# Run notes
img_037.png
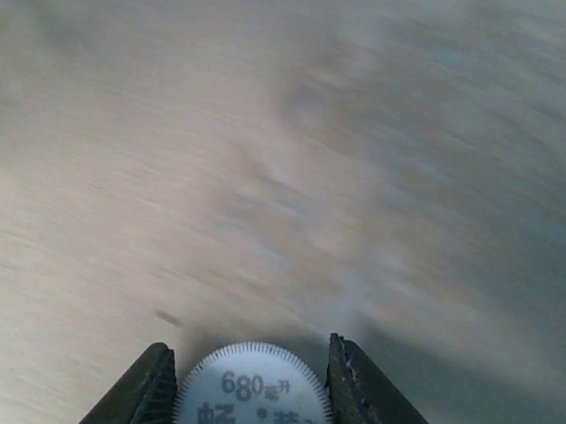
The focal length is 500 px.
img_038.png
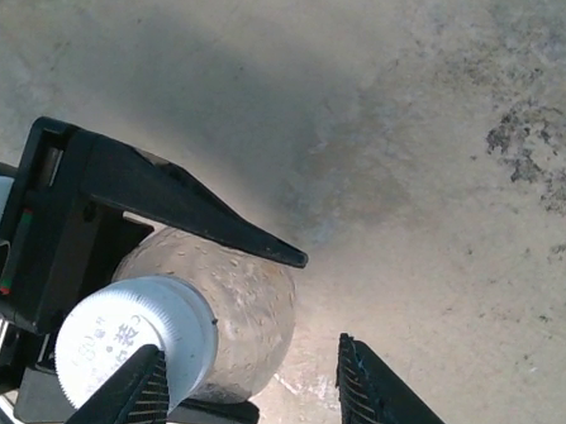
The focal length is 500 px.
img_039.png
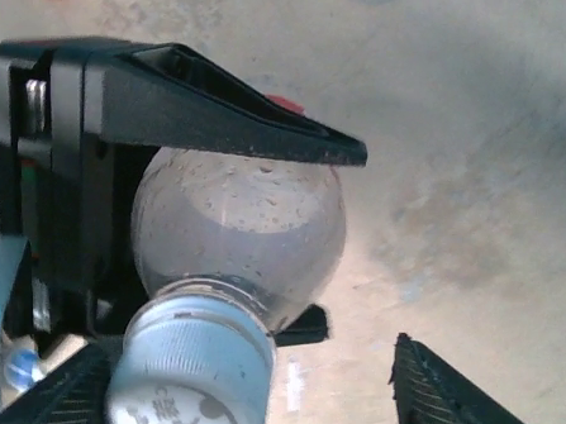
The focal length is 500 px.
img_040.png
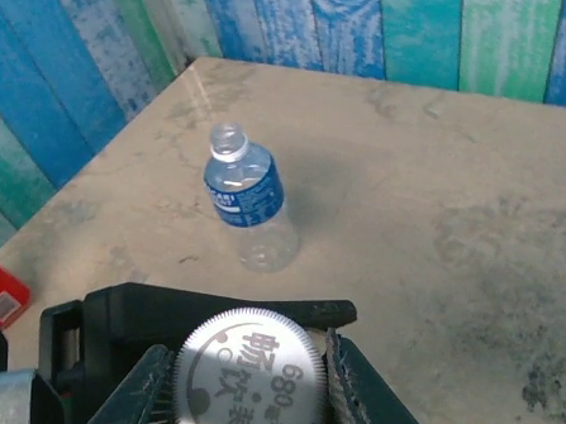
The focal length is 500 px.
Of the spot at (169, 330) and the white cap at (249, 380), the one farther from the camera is the spot at (169, 330).
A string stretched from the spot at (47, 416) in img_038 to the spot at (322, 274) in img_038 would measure twenty-two centimetres.
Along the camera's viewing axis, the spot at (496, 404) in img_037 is ten centimetres out.
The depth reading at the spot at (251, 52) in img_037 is thirteen centimetres.
